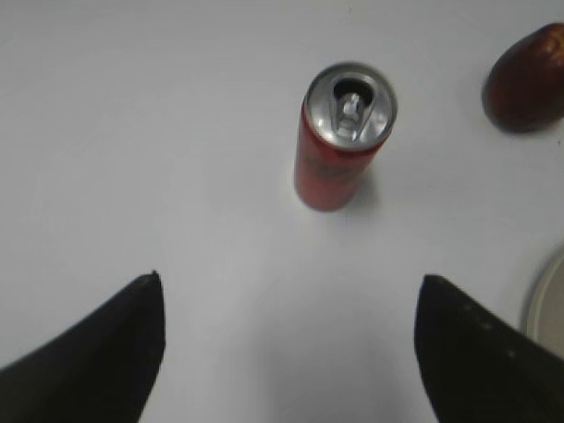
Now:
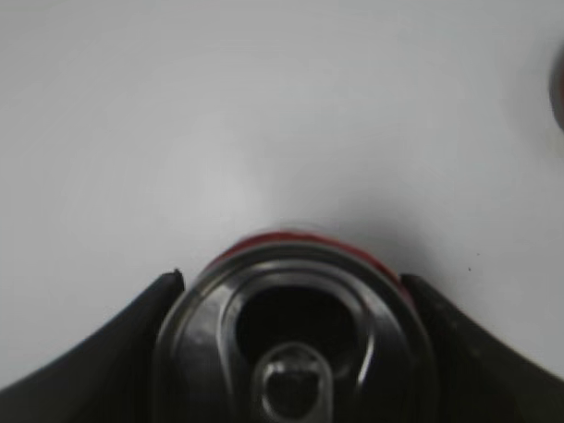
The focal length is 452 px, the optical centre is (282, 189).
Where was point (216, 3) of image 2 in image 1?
[292, 49]
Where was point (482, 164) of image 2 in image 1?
[435, 149]
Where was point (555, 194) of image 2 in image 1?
[475, 168]
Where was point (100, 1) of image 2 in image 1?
[226, 41]
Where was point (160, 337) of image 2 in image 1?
on the gripper
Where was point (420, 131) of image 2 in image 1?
[402, 128]
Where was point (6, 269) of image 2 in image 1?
[154, 179]
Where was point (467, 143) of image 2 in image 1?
[428, 137]
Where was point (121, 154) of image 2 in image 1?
[229, 123]
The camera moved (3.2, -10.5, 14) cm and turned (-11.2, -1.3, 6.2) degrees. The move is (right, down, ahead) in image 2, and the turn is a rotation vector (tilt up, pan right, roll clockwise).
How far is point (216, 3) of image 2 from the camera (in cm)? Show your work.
Match in image 1: (292, 49)
Lens distortion: small
Without the rotation = (292, 49) rotated by (11.2, 1.3, -6.2) degrees = (282, -56)
Disparity in x = 282 - 216 = 66 px
Pixels from centre = 282 - 282 = 0 px
Depth = (focal length * move right - pixels from centre * move ahead) / disparity = (452 * 3.2 - 0 * 14) / 66 = (1446.4 - 0) / 66 = 1446.4 / 66 = 21.9 cm
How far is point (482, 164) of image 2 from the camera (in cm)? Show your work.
Match in image 1: (435, 149)
Lens distortion: small
Without the rotation = (435, 149) rotated by (11.2, 1.3, -6.2) degrees = (443, 39)
Disparity in y = 39 - 164 = -125 px
Pixels from centre = 39 - 189 = -150 px
Depth = (focal length * move down - pixels from centre * move ahead) / disparity = (452 * (-10.5) - (-150) * 14) / (-125) = (-4746 - (-2100)) / (-125) = -2646 / (-125) = 21.2 cm
